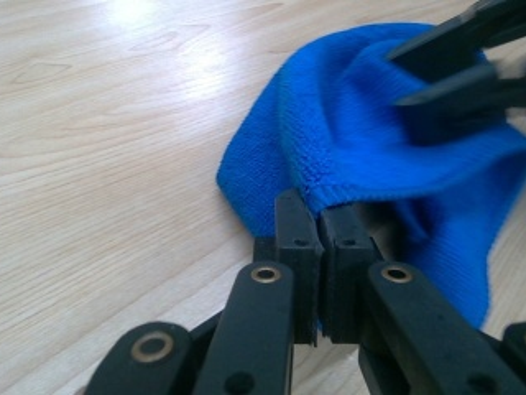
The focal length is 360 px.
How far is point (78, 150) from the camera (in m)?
0.173
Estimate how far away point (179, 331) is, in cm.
6.1
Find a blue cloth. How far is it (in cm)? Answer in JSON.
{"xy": [321, 142], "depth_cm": 11.4}
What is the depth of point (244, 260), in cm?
14.9
